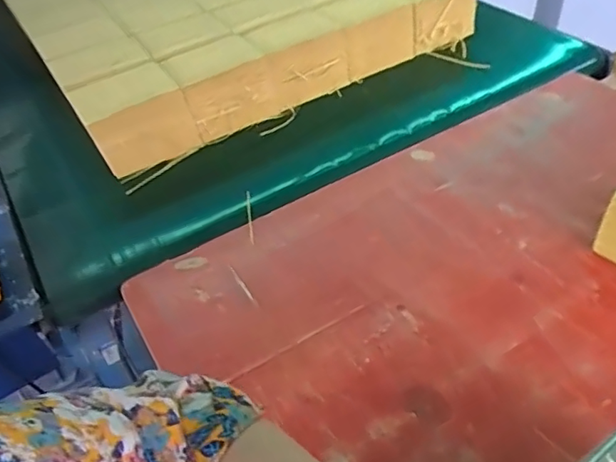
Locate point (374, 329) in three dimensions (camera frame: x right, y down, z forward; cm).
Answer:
(8.0, 11.8, 66.3)

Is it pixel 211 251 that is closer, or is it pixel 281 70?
pixel 211 251

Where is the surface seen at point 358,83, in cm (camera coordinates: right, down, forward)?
(9.9, -28.8, 108.4)

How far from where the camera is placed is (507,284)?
703mm

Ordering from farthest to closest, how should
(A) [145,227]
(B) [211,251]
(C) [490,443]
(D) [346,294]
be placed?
(A) [145,227] > (B) [211,251] > (D) [346,294] > (C) [490,443]

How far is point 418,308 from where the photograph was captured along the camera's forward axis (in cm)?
68.7

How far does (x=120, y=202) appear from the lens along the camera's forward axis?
88.3 centimetres

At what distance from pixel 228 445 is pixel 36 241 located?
0.698 m

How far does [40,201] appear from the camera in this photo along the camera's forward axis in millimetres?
865

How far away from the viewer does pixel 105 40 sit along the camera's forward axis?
999mm

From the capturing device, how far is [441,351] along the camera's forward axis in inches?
25.32

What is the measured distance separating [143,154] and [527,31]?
0.807 metres

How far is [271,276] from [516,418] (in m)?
0.345

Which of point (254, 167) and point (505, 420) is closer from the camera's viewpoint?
point (505, 420)

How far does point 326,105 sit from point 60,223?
0.516m

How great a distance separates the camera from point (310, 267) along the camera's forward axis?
75.5cm

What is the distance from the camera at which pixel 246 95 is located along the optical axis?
37.22 inches

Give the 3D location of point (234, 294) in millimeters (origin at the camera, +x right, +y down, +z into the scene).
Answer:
(-97, 84, 720)

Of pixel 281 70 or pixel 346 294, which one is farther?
pixel 281 70

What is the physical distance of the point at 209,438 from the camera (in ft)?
0.984

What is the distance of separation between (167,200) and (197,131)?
0.131 metres

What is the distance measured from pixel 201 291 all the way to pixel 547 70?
0.853 metres

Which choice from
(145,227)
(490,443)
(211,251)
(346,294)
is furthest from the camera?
(145,227)
